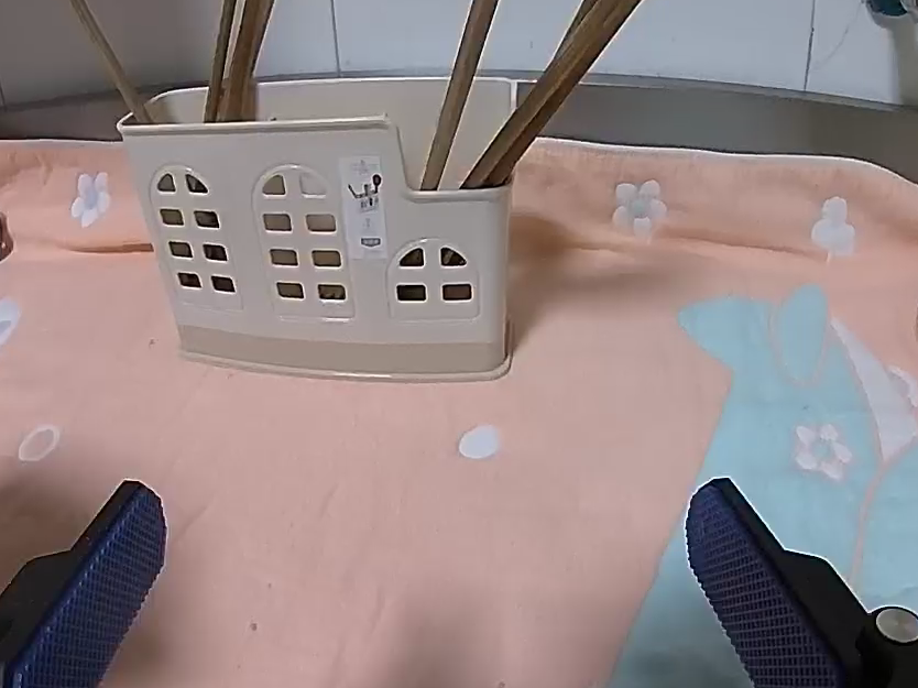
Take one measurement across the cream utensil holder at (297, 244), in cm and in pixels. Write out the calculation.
Actual size ≈ 15.7 cm
Opposite edges: (314, 80), (314, 374)
Apparent size = 374 − 80 = 294 px
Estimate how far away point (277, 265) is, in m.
0.33
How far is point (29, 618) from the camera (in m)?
0.07
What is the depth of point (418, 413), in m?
0.34
